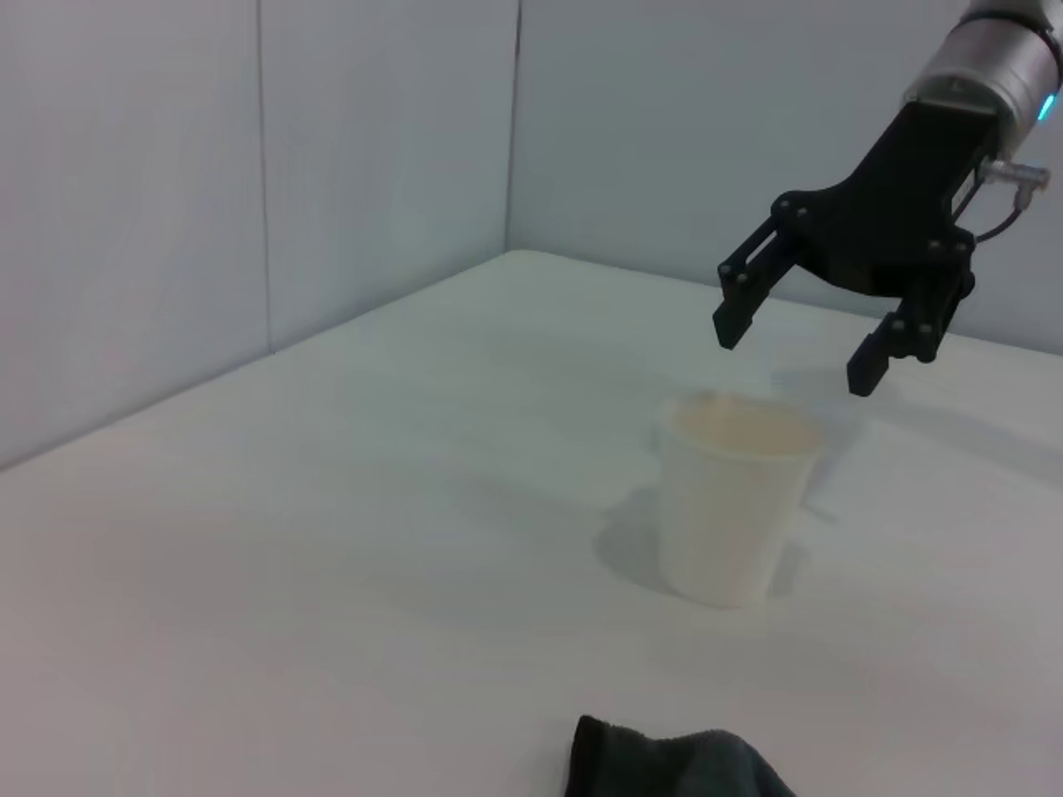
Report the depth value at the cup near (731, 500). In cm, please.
Its depth is about 44 centimetres.
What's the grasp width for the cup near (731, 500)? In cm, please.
Probably around 6 centimetres.
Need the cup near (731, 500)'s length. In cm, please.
close to 10 centimetres
